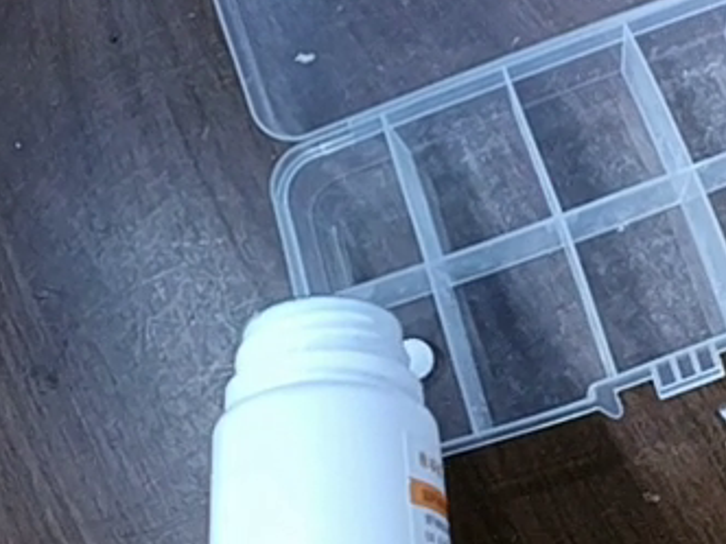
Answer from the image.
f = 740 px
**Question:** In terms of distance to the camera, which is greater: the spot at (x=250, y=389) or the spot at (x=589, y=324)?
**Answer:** The spot at (x=589, y=324).

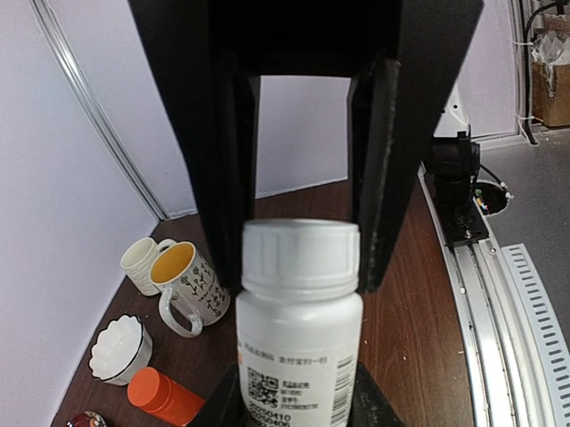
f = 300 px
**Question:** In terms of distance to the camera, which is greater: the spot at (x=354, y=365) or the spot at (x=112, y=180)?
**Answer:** The spot at (x=112, y=180).

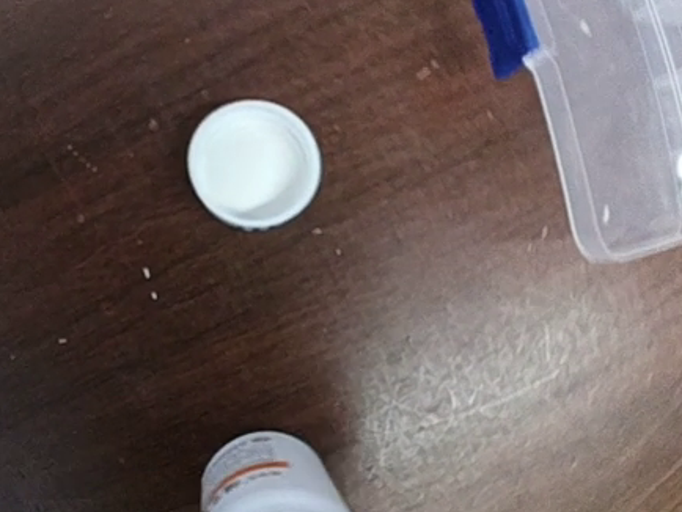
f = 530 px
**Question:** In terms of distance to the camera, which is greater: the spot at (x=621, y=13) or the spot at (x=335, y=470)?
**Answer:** The spot at (x=621, y=13).

